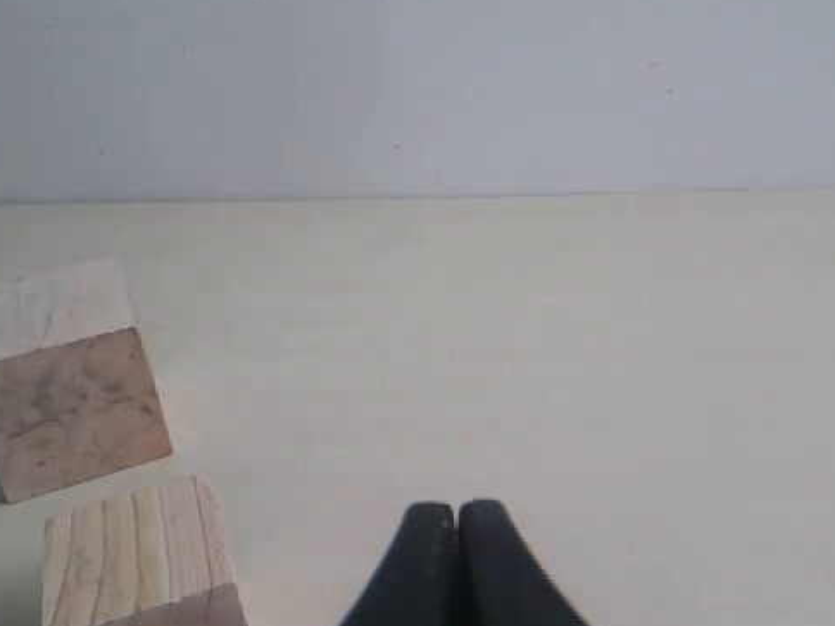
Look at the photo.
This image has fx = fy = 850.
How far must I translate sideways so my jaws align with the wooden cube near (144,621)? Left 9.6 cm
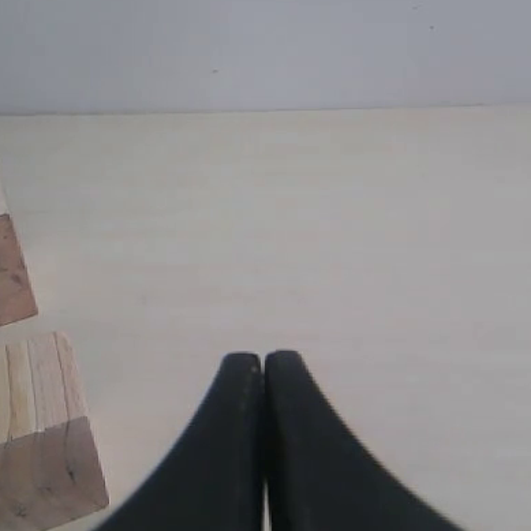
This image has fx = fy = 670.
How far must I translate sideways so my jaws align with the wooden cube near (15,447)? Left 9.6 cm
